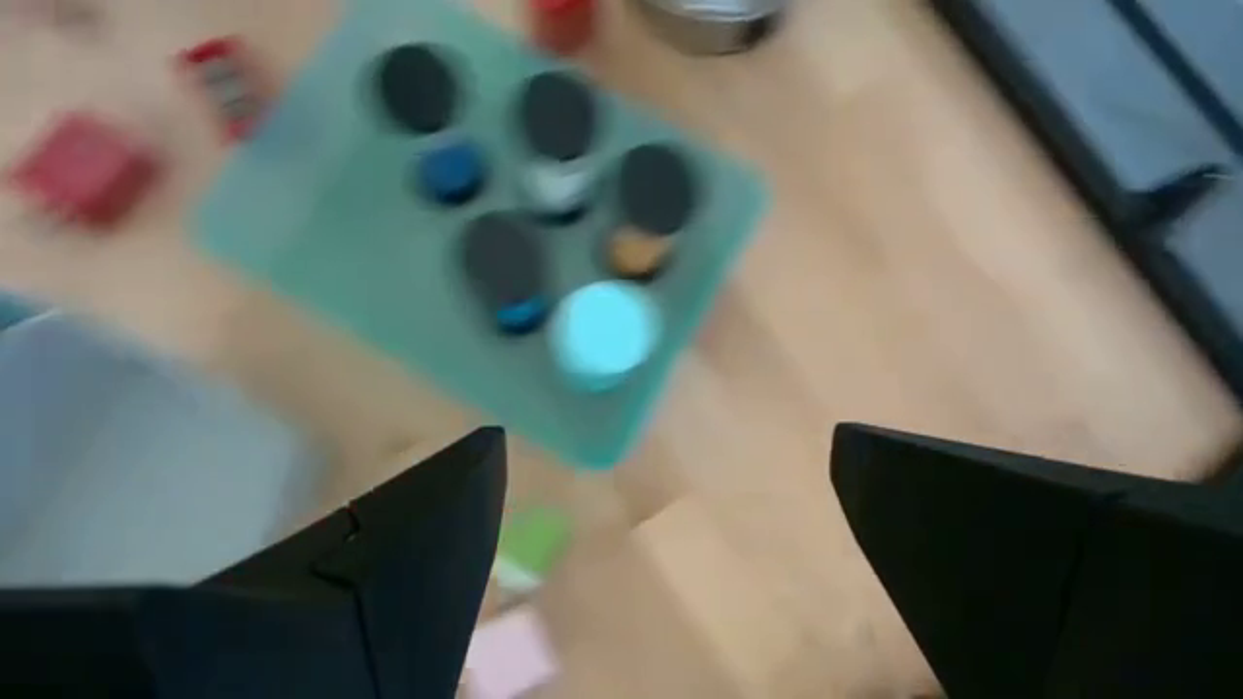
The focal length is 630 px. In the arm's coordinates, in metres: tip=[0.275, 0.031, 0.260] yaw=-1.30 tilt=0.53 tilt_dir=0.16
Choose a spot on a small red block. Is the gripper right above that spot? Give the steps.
Small red block: pixel (84, 175)
Going straight down, the gripper lands at: (608, 454)
Error right in the picture ≈ -0.299 m
Error up in the picture ≈ 0.154 m
Picture right, in the arm's axes = (cos(yaw), sin(yaw)) = (cos(-1.30), sin(-1.30)) = (0.267, -0.964)
Picture up, in the arm's axes = (-sin(yaw), cos(yaw)) = (0.964, 0.267)
Move = error right * picture right + error up * picture up = -0.299 * (0.267, -0.964) + 0.154 * (0.964, 0.267) = (0.069, 0.329) m
Goal = tip + move = (0.275, 0.031) + (0.069, 0.329) = (0.344, 0.360) m
Length of the move = sqrt(0.069^2 + 0.329^2) = 0.336 m
Lined up (within 0.02 m)? 0.336 >= 0.02, so no
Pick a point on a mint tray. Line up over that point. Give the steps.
Mint tray: pixel (313, 216)
Going straight down, the gripper lands at: (608, 454)
Error right in the picture ≈ -0.183 m
Error up in the picture ≈ 0.144 m
Picture right, in the arm's axes = (cos(yaw), sin(yaw)) = (cos(-1.30), sin(-1.30)) = (0.267, -0.964)
Picture up, in the arm's axes = (-sin(yaw), cos(yaw)) = (0.964, 0.267)
Move = error right * picture right + error up * picture up = -0.183 * (0.267, -0.964) + 0.144 * (0.964, 0.267) = (0.090, 0.215) m
Goal = tip + move = (0.275, 0.031) + (0.090, 0.215) = (0.365, 0.246) m
Length of the move = sqrt(0.090^2 + 0.215^2) = 0.233 m
Lined up to begin with (within 0.02 m)? 0.233 >= 0.02, so no
